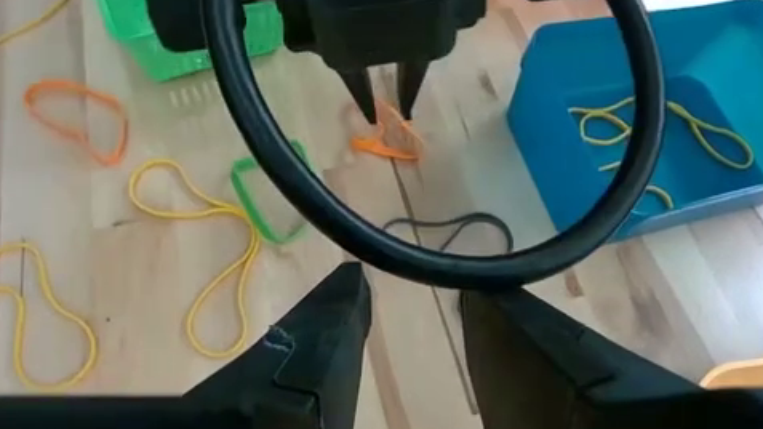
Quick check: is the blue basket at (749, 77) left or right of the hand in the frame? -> right
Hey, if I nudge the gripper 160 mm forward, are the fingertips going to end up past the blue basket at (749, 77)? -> no
